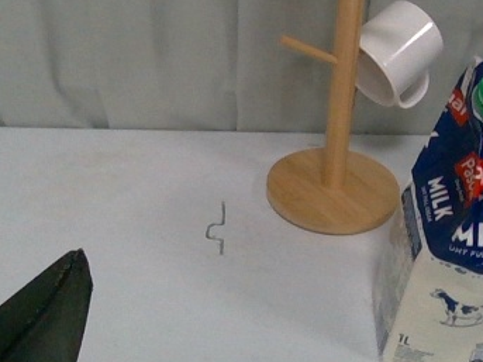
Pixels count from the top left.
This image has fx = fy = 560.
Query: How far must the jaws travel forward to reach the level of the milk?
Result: roughly 0.159 m
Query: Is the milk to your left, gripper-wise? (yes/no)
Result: no
